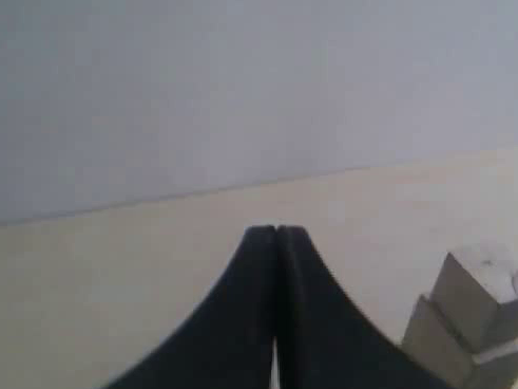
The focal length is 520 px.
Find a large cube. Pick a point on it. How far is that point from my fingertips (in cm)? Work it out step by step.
Where the fingertips would meet: at (282, 265), depth ≈ 12.0 cm
Large cube: at (486, 297), depth ≈ 26.1 cm
Ahead = object depth - fingertip depth = 26.1 - 12.0 = 14.1 cm
Right of the fingertips ≈ 10.3 cm
Down from the fingertips ≈ 5.3 cm
Straight-line distance = √(ahead² + right² + down²) = √(14.1² + 10.3² + 5.3²) = 18.2 cm
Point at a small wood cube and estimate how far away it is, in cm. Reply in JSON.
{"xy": [482, 376], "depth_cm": 28.4}
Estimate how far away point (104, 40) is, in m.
0.508
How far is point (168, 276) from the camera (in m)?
0.543
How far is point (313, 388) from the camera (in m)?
0.061
